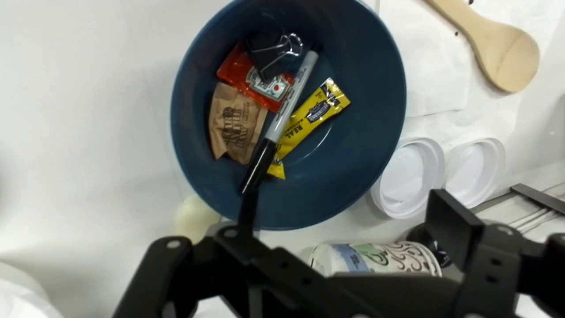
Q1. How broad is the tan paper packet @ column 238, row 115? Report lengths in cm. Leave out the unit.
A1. 4.6

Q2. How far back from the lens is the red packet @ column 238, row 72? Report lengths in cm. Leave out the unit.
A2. 25.2

